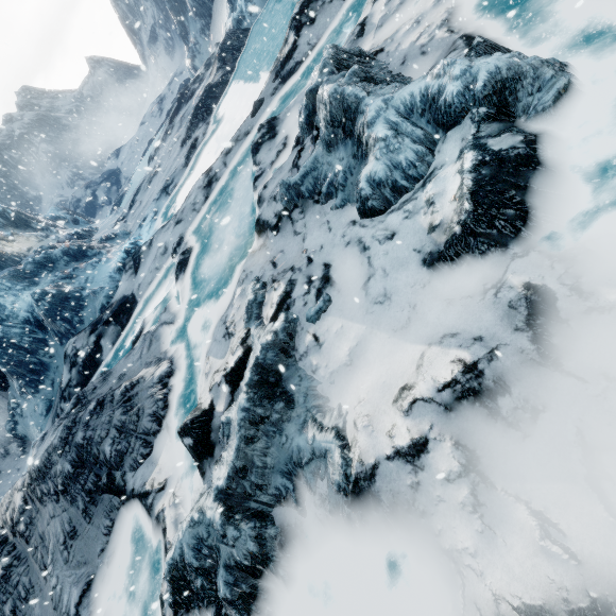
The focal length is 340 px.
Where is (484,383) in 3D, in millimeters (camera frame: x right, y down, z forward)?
(1589, 682, 3090)

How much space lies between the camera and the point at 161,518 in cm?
589

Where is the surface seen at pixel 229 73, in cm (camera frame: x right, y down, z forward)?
(-526, -1574, 2264)

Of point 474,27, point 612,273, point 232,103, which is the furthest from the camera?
point 232,103

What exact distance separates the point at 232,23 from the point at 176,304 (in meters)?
27.1

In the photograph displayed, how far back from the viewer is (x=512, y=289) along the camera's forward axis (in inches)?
129

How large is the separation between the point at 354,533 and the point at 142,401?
21.0 ft

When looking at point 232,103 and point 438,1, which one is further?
point 232,103

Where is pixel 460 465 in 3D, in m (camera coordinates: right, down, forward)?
(1.33, 1.37, 2.99)

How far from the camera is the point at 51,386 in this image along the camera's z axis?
719 inches

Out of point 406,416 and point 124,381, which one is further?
point 124,381

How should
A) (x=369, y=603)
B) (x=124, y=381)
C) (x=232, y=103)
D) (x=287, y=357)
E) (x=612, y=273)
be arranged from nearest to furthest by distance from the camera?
1. (x=612, y=273)
2. (x=369, y=603)
3. (x=287, y=357)
4. (x=124, y=381)
5. (x=232, y=103)

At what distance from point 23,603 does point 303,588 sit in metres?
8.70

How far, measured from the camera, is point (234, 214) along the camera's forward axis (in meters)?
11.1

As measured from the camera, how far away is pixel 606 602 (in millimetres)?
2144

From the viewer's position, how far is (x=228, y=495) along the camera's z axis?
4507mm

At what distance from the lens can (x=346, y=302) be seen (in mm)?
4916

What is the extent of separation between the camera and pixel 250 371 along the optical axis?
16.9ft

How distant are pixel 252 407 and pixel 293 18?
13858 mm

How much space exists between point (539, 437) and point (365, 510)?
1.76 meters

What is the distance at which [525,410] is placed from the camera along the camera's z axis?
2884 mm

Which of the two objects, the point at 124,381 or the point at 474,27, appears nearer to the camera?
the point at 474,27

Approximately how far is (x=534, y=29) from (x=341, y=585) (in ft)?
25.1
